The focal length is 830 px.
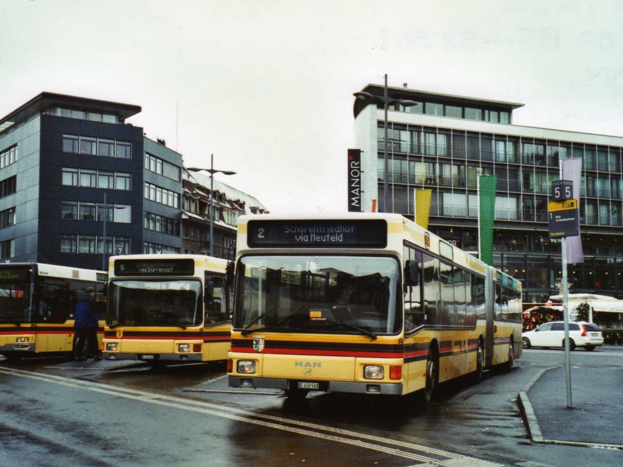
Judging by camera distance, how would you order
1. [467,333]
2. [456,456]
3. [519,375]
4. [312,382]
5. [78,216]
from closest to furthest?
[456,456], [312,382], [467,333], [519,375], [78,216]

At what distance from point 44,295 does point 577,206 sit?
15.1 meters

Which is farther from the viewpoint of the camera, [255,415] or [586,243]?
[586,243]

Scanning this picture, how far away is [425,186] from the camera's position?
2891 inches

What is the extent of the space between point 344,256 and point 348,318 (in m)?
0.82

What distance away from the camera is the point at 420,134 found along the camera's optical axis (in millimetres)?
73740

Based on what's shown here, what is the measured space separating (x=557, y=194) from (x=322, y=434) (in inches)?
210

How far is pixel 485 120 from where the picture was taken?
256 feet

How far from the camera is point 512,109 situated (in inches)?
3136

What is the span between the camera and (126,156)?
7513 cm

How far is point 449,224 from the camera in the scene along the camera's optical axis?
242 feet

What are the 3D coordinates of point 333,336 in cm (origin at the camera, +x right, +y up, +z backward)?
(28, -131, -1054)

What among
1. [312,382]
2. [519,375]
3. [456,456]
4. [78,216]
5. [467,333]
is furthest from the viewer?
[78,216]

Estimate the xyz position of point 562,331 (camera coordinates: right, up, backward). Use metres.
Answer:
(12.71, -4.96, -41.81)

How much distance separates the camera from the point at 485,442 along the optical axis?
9.18m

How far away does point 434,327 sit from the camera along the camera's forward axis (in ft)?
42.1

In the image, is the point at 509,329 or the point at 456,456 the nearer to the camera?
the point at 456,456

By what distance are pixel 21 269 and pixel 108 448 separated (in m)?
15.0

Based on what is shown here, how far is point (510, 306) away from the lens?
2361 centimetres

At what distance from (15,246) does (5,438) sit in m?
70.3

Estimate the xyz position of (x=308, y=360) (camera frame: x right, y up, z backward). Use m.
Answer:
(-0.04, -1.63, -10.61)

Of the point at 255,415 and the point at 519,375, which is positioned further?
the point at 519,375

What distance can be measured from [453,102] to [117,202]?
106 feet
